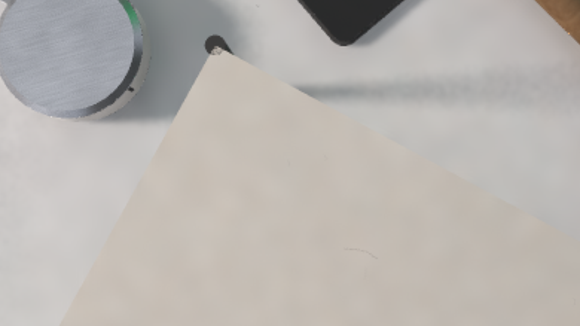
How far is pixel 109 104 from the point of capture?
22.66 inches

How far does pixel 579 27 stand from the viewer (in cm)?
57.5

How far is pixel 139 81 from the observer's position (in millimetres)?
590

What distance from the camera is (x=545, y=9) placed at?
0.585 metres

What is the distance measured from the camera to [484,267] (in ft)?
1.319
